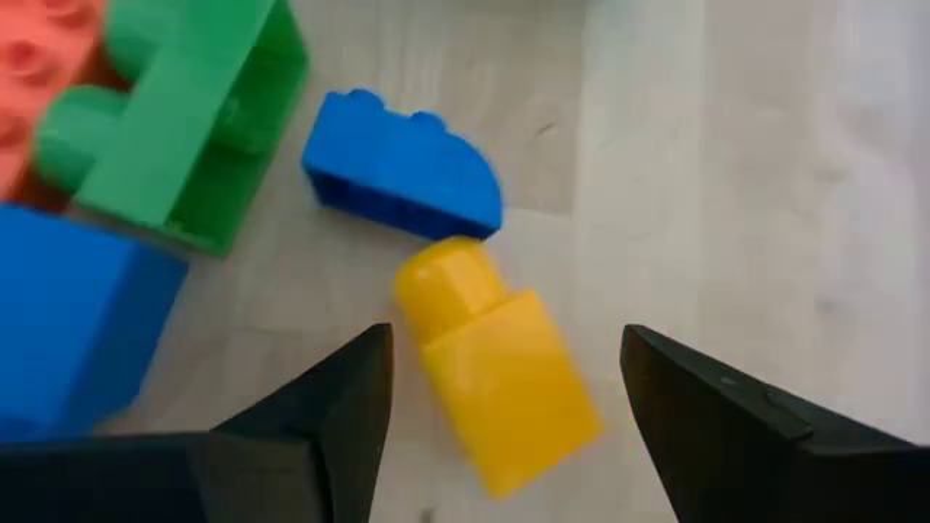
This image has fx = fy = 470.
**Question:** To center the small blue brick near [395, 172] on the gripper's axis, what sideways and vertical motion is required?
A. left by 3 cm / up by 4 cm
B. right by 3 cm / up by 4 cm
C. left by 3 cm / down by 4 cm
D. right by 3 cm / down by 4 cm
**Answer:** A

**Question:** do i go right to grab the orange brick near [53, 60]?
A. No
B. Yes
**Answer:** A

**Question:** In the wrist image, what vertical offset does the orange brick near [53, 60] have from the end effector's pointing axis?
A. down by 6 cm
B. up by 6 cm
**Answer:** B

**Question:** how far in front of the tool tip is the small blue brick near [395, 172], along the approach
Report lengths in cm. No need to be exact.
**Answer:** 1 cm.

